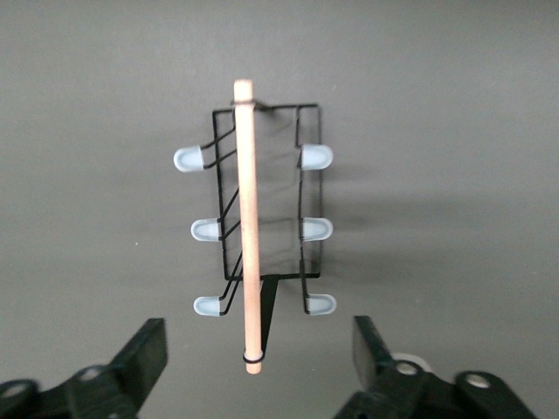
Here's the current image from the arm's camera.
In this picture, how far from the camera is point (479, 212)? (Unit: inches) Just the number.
17.3

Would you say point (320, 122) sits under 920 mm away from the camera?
Yes.

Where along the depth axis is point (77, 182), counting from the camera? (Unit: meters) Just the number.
0.457

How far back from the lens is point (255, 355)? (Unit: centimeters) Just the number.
30.0

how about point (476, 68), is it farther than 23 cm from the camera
Yes.

